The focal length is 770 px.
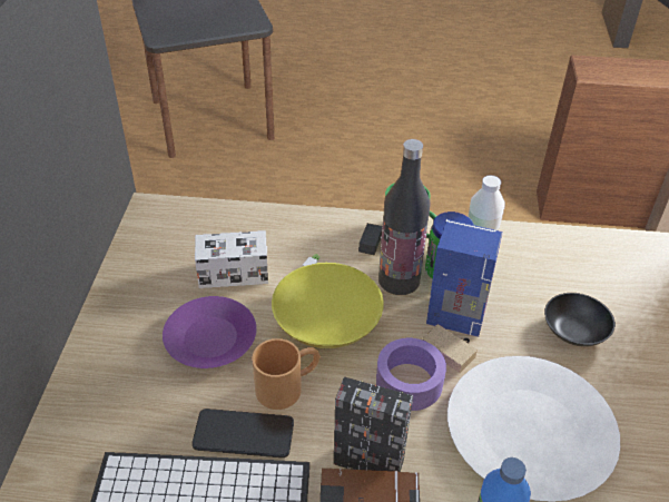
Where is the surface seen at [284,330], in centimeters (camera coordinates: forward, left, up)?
(125.9, 8.2, -12.9)

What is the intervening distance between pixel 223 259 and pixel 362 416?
43.9cm

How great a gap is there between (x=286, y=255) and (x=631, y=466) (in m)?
0.680

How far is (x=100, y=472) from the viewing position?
43.45 inches

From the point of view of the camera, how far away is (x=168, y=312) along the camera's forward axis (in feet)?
4.408

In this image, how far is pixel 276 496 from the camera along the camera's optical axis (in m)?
1.079

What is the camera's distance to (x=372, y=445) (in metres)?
1.069

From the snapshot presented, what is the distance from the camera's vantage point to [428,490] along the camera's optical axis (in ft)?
3.640

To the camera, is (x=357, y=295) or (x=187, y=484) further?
(x=357, y=295)

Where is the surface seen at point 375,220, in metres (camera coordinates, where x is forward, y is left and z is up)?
(1.525, -0.081, 0.059)

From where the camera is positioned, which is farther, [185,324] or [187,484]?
[185,324]

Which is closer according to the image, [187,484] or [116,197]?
[187,484]

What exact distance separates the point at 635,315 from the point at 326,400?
0.565 metres

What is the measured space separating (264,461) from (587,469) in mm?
465

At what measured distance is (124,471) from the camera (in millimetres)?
1102

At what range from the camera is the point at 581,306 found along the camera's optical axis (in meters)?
1.350

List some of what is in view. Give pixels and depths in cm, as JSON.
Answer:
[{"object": "bowl", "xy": [327, 305], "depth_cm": 135.6}, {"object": "plate", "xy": [209, 332], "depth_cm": 130.7}, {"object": "box", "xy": [371, 426], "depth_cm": 103.9}]

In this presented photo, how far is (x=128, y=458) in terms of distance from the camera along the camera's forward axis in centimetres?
111.8
